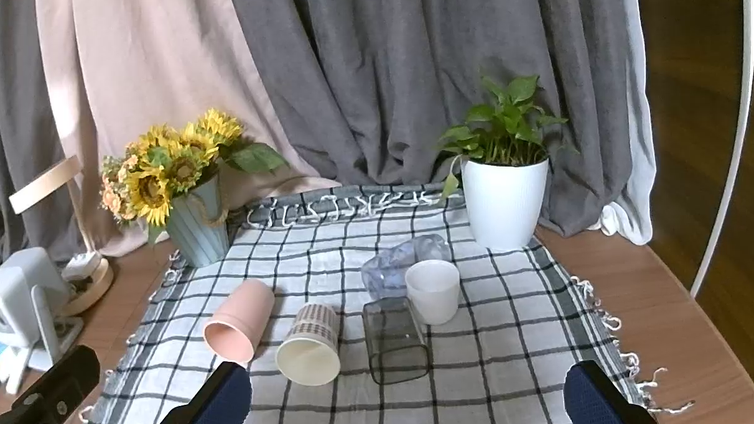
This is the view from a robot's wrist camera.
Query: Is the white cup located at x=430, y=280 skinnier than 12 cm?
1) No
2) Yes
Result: 2)
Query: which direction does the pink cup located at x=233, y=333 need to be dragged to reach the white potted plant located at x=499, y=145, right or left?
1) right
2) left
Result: 1)
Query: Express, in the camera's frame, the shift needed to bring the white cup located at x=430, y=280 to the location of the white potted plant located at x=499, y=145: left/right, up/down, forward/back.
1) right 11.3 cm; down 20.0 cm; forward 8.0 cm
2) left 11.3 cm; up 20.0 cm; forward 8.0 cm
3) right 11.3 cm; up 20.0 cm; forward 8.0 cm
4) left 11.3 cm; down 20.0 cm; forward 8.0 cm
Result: 3)
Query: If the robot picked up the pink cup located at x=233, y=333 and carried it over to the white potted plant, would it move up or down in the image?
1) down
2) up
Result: 2)
